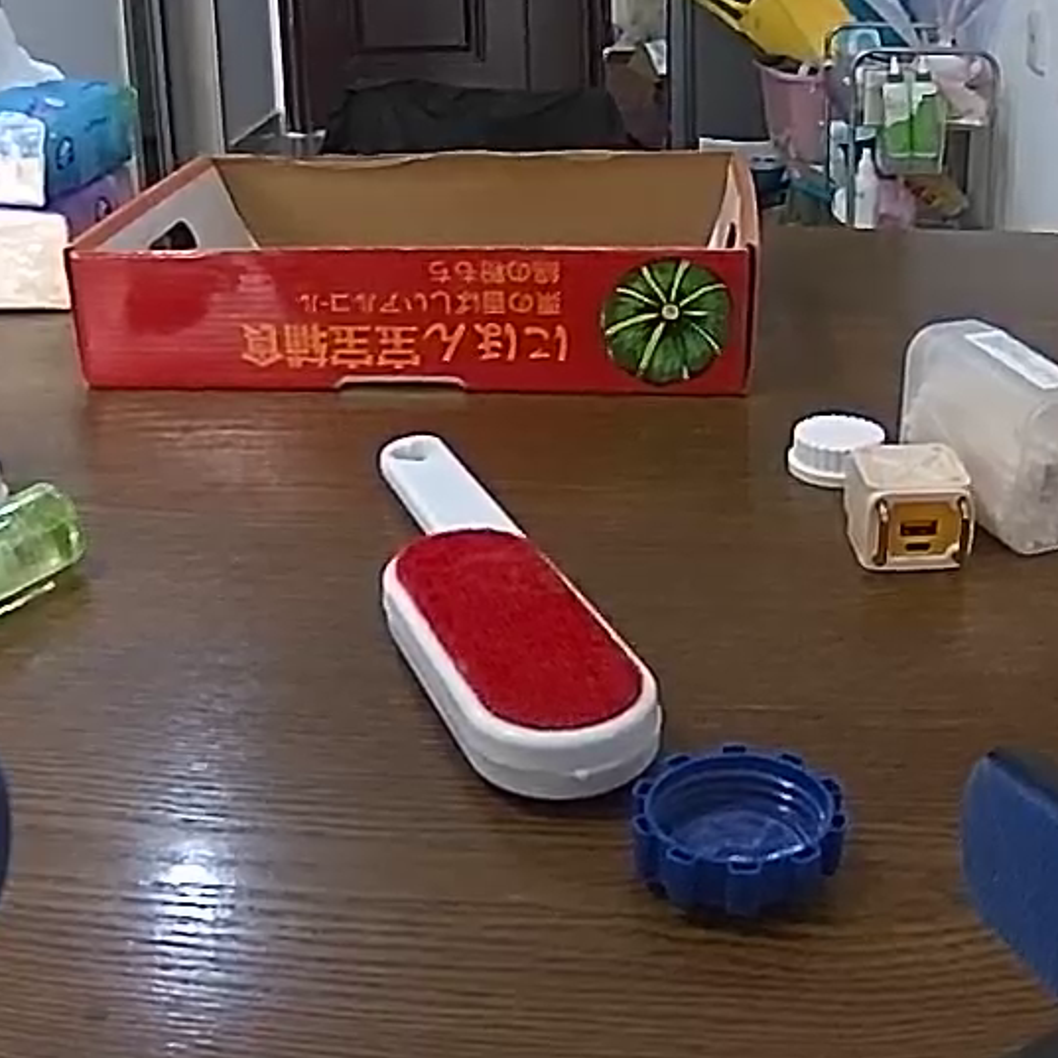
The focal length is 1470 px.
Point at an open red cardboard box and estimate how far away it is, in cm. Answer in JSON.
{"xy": [414, 331], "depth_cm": 68.3}
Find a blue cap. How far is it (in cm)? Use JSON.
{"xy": [731, 828], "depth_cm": 36.3}
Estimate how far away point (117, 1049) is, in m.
0.309
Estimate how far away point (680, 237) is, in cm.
87.8
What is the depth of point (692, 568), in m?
0.524
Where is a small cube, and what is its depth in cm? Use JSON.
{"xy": [905, 513], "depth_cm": 50.3}
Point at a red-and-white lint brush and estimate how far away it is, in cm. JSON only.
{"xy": [513, 625], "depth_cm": 43.3}
